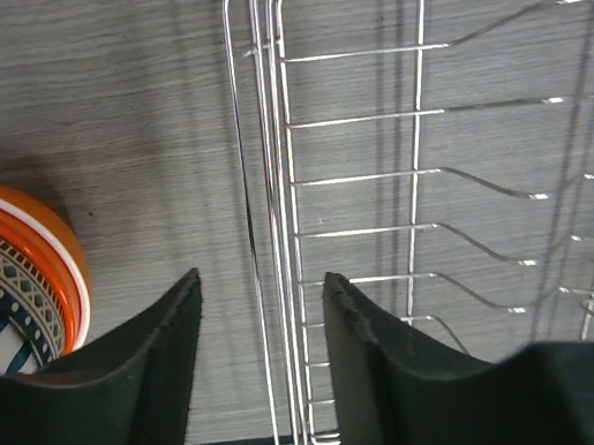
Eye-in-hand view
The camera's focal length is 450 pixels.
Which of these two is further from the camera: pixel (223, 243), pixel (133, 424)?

Pixel (223, 243)

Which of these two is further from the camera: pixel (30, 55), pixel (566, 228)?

Pixel (566, 228)

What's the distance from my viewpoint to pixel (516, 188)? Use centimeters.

About 26.7 cm

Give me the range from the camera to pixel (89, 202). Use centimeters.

About 24.8 cm

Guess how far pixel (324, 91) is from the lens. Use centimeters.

About 23.4 cm

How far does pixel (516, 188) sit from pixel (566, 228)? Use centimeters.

About 4.6 cm

